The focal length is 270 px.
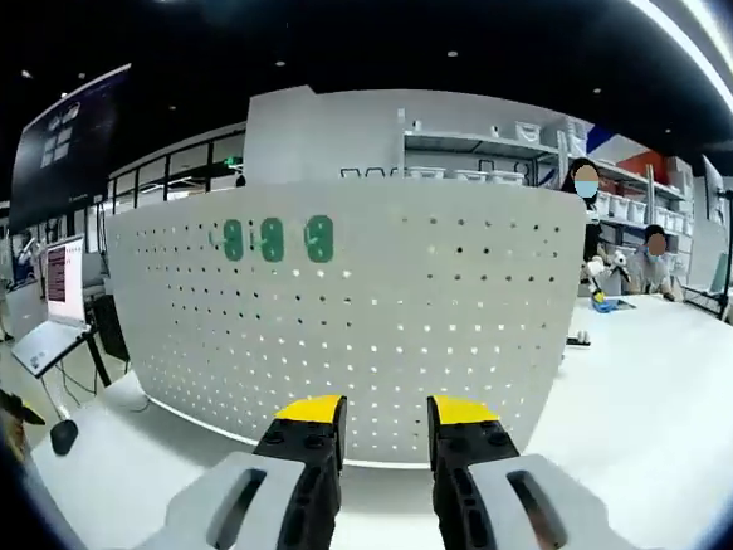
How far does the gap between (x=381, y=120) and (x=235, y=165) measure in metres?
2.099

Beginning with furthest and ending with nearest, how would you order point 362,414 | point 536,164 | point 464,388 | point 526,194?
point 536,164 > point 362,414 > point 464,388 > point 526,194

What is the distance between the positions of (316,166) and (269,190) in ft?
8.593

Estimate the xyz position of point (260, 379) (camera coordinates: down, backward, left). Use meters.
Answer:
(0.130, -0.297, 0.133)

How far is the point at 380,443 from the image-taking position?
11.66 inches

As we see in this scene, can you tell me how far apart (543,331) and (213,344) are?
1.300ft

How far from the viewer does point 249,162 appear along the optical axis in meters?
2.583

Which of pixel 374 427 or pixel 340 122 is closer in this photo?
pixel 374 427

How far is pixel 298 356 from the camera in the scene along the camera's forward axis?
280 millimetres

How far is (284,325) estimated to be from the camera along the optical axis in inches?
10.75

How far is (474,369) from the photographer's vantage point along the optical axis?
255 mm

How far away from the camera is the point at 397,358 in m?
0.263

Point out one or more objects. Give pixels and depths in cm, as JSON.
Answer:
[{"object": "pegboard", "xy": [381, 326], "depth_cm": 25.7}]

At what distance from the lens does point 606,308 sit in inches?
30.00

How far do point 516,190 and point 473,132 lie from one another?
9.128ft

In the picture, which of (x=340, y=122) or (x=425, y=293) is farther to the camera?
(x=340, y=122)

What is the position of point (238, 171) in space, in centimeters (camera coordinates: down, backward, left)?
(-139.8, -315.8, 177.9)

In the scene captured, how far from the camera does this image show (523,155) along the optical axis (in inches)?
84.40
